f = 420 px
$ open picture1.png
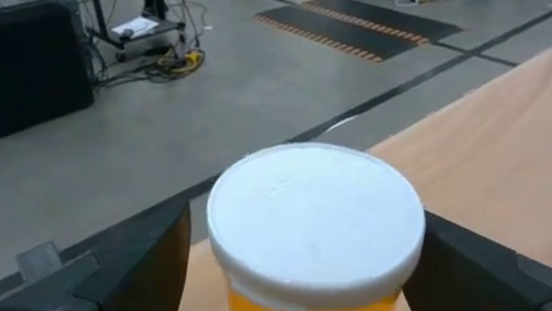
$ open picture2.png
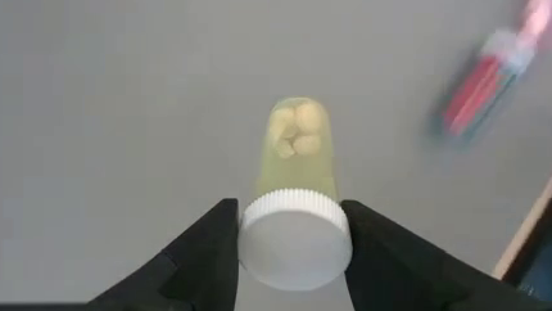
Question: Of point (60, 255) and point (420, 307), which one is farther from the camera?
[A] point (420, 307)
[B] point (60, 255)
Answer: B

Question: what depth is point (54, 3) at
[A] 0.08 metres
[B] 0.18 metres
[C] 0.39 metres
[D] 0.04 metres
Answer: B

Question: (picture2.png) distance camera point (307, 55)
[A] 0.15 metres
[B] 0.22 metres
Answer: B

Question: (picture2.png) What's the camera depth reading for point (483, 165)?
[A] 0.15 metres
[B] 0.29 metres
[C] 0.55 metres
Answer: B

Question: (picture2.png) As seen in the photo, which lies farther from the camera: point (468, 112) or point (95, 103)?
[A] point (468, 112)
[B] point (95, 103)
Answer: A

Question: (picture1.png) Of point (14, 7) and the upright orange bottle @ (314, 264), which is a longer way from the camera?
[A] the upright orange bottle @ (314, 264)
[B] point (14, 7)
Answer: B

